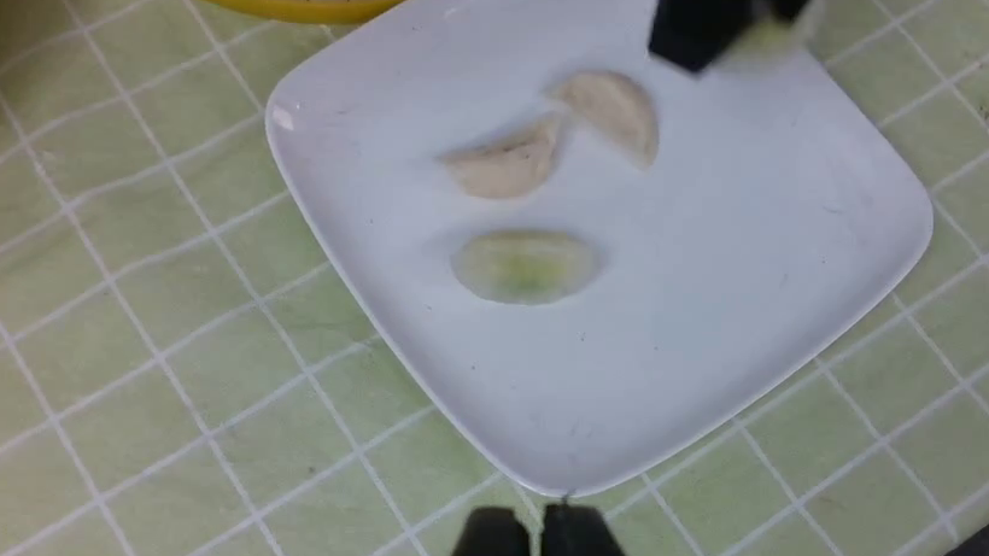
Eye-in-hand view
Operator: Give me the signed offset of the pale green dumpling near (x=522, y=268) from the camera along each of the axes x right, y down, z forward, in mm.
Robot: (4, -20, 461)
